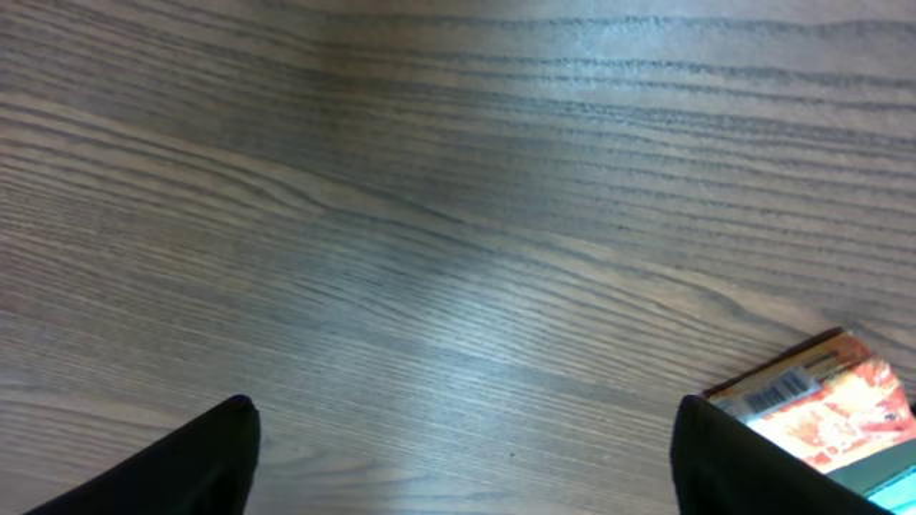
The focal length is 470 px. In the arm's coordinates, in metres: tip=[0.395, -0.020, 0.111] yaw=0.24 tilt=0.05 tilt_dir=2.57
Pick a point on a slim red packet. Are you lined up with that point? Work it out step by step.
Slim red packet: at (822, 401)
Going straight down, the gripper lands at: (467, 226)
Error right in the picture ≈ 0.158 m
Error up in the picture ≈ -0.067 m
Picture right, in the arm's axes = (cos(yaw), sin(yaw)) = (cos(0.24), sin(0.24)) = (0.971, 0.238)
Picture up, in the arm's axes = (-sin(yaw), cos(yaw)) = (-0.238, 0.971)
Move = error right · picture right + error up · picture up = 0.158 · (0.971, 0.238) + (-0.067) · (-0.238, 0.971) = (0.169, -0.027) m
New position = tip + move = (0.395, -0.020) + (0.169, -0.027) = (0.564, -0.047) m
Length of the move = √(0.169² + (-0.027)²) = 0.171 m
Lined up (within 0.02 m)? 0.171 ≥ 0.02, so no
